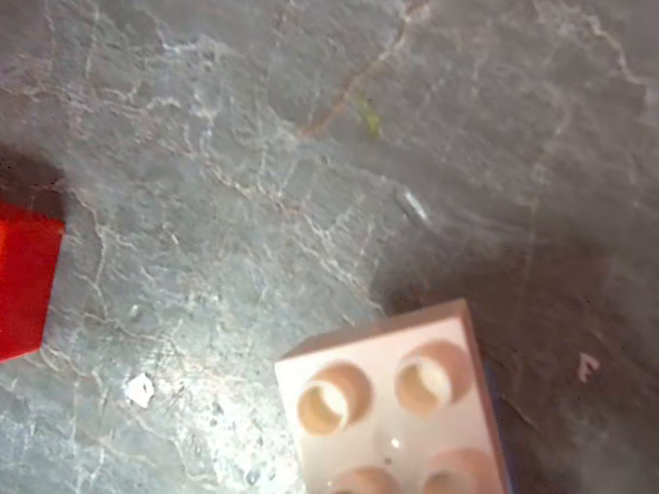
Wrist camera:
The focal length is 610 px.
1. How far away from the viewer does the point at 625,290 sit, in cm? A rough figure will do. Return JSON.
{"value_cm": 12}
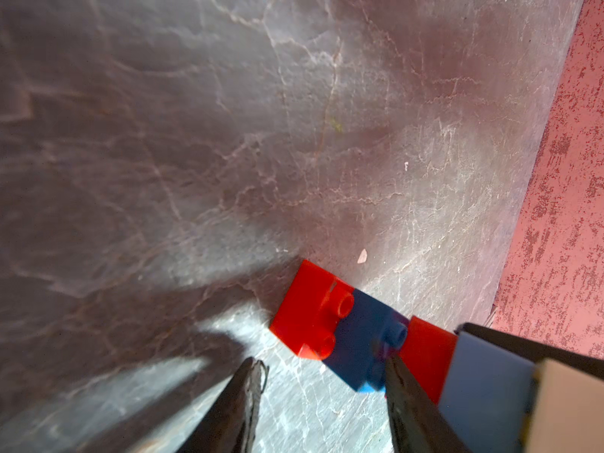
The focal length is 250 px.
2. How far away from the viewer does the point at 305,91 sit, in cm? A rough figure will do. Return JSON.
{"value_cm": 9}
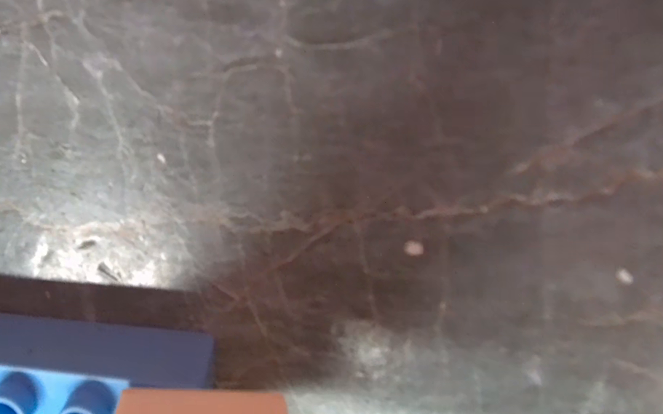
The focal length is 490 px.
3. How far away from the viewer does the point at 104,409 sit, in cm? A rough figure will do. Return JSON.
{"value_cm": 9}
